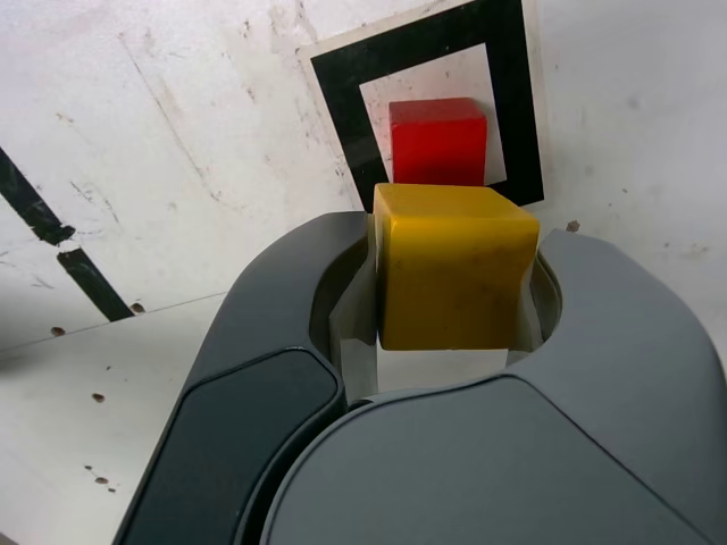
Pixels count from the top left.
Guess how far the spot at pixel (607, 40) is from the lens. (Unit: cm) -> 20.0
what's the gap in depth from the spot at pixel (624, 97) to the spot at pixel (199, 215)
(Unit: cm) -> 3.9
50 centimeters: is the spot at pixel (176, 196) farther than that from the camera? -> no
